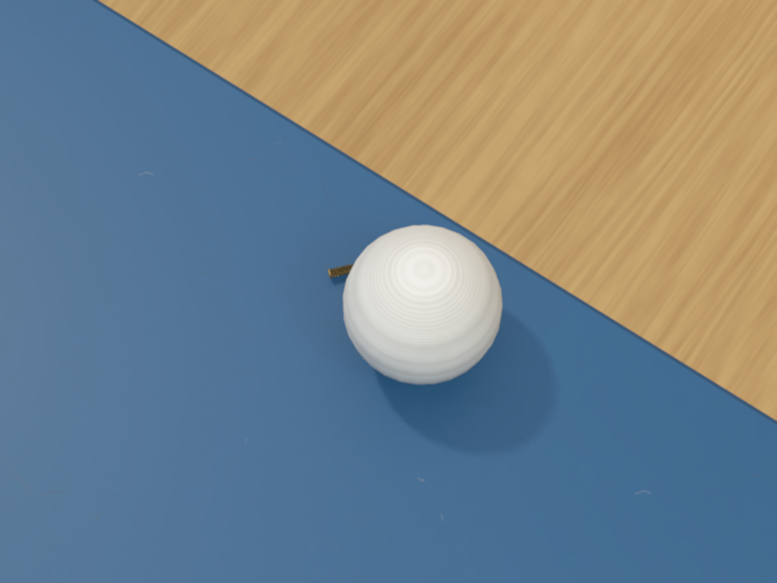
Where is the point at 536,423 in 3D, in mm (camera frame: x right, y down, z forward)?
(41, 37, 580)

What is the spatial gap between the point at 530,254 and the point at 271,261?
0.945m

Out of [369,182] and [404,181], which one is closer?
[369,182]

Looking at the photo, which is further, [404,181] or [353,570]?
[404,181]

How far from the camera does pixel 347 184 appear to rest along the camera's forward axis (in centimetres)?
61.3

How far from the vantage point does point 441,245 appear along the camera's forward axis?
0.558 metres

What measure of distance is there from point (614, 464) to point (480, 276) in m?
0.066

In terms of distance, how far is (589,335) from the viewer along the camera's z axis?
0.592m

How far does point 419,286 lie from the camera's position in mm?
551

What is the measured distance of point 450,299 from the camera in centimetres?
55.1

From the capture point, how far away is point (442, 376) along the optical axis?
1.849 ft

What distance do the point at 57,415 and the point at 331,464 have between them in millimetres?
78

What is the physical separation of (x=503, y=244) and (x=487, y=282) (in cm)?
98.2

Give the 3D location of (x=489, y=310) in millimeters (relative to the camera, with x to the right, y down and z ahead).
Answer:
(27, 5, 559)

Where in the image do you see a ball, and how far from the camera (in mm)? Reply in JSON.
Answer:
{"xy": [422, 304], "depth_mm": 550}

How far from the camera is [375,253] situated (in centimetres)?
56.1

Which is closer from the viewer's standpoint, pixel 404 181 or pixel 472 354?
pixel 472 354

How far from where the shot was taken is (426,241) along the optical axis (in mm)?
558
